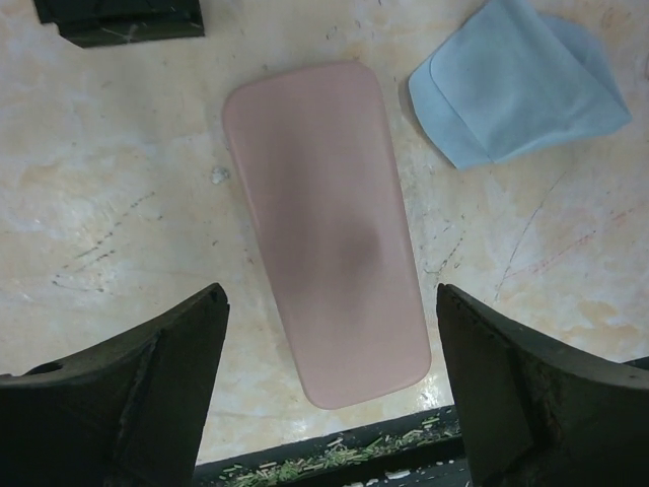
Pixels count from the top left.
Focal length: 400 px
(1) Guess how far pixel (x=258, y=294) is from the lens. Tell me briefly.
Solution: Pixel (x=258, y=294) is at a depth of 21.1 centimetres.
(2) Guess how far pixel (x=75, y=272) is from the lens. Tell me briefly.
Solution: Pixel (x=75, y=272) is at a depth of 19.4 centimetres.
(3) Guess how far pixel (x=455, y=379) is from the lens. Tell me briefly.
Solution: Pixel (x=455, y=379) is at a depth of 12.8 centimetres.
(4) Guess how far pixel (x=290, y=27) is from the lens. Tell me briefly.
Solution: Pixel (x=290, y=27) is at a depth of 18.0 centimetres.
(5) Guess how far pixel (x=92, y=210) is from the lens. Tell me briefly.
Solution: Pixel (x=92, y=210) is at a depth of 18.8 centimetres.
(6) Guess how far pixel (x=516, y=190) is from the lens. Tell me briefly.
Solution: Pixel (x=516, y=190) is at a depth of 21.7 centimetres.
